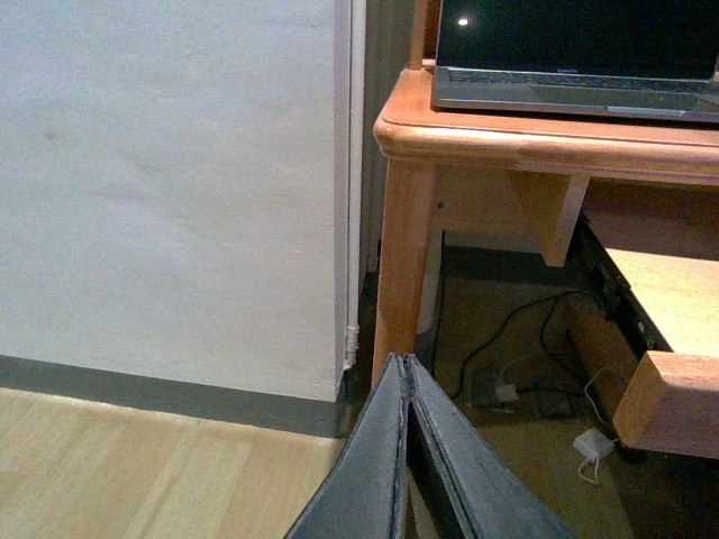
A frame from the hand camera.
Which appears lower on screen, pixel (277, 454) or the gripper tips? Pixel (277, 454) is lower in the image.
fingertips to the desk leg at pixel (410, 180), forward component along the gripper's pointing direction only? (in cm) That'd be 25.9 centimetres.
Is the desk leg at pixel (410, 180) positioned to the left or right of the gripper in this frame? Right, no doubt.
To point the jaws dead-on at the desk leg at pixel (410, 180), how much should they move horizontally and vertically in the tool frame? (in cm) Go 3.1 centimetres to the right and 4.0 centimetres down.
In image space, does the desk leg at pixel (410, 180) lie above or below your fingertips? The desk leg at pixel (410, 180) appears above the fingertips in the photo.
